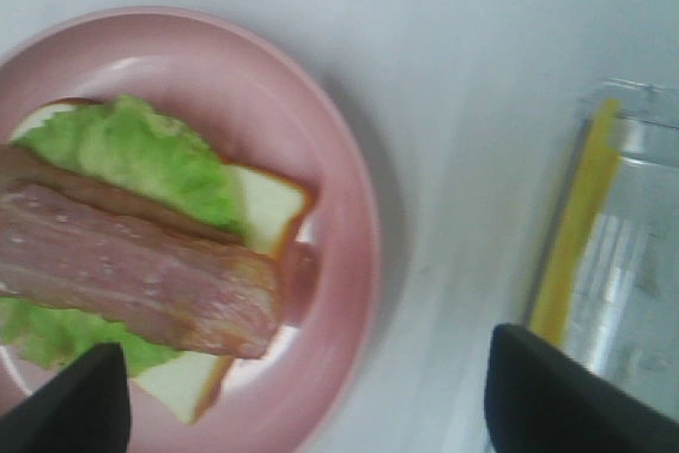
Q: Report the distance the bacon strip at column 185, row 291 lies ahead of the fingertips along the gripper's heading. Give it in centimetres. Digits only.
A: 11
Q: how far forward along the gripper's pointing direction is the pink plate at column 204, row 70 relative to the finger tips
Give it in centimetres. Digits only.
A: 16
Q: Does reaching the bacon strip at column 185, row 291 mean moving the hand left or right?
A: left
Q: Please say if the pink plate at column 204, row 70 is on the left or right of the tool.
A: left
